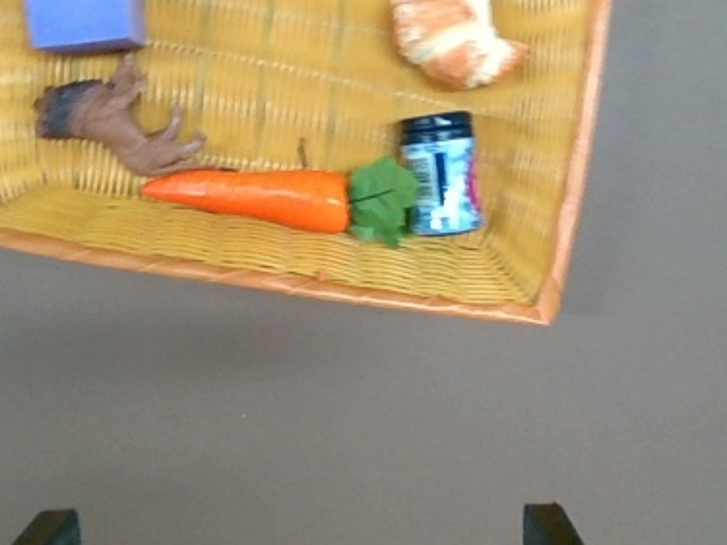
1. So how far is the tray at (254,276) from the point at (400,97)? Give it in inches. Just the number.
6.3
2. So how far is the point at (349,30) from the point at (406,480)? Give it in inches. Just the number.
12.9
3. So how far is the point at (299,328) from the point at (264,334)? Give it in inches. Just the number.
1.0
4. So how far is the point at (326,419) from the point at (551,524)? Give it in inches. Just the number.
16.8
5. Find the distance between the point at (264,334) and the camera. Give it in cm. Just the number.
54.4
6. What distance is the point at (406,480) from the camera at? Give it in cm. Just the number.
56.6
